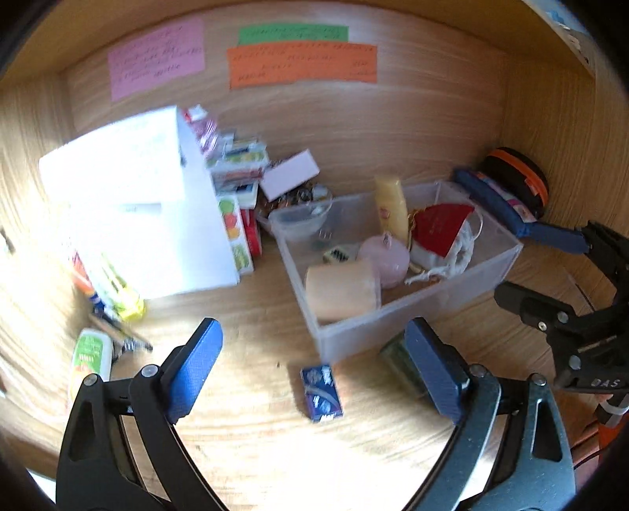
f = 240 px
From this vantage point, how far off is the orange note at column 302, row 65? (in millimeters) 251 millimeters.
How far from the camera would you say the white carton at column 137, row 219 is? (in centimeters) 20.7 centimeters.
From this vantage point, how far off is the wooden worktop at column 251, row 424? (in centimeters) 16.5 centimeters.
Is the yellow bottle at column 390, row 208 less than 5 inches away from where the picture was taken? Nope.
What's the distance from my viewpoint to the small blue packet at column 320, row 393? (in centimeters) 18.2 centimeters.
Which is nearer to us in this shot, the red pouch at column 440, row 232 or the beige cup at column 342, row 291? The beige cup.
